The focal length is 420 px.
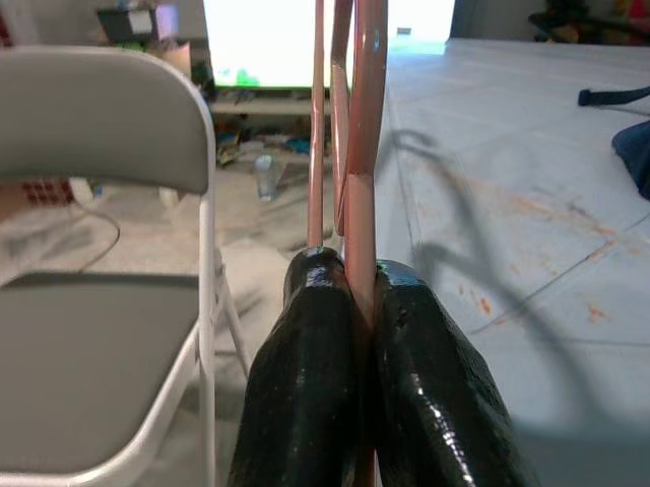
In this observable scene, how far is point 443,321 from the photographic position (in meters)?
0.067

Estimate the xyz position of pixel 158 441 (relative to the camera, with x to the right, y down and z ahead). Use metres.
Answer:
(-0.199, 0.228, 0.474)

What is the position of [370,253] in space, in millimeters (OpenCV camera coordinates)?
(8, 2, 83)

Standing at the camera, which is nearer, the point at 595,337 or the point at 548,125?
the point at 595,337

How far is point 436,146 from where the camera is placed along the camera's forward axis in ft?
1.033

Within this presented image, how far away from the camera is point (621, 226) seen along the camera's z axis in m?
0.217

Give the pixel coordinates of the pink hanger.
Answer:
(363, 152)

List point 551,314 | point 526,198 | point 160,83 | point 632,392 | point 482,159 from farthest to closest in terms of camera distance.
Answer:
point 160,83
point 482,159
point 526,198
point 551,314
point 632,392

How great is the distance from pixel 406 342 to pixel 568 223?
0.637 feet

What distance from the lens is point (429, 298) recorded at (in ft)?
0.234

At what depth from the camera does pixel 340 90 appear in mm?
137

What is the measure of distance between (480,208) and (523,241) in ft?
0.117

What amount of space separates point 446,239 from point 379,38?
0.139 meters

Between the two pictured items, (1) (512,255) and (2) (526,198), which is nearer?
(1) (512,255)

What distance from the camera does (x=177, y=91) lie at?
56.4cm

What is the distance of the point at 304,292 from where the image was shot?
73mm

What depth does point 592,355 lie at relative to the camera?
146 mm
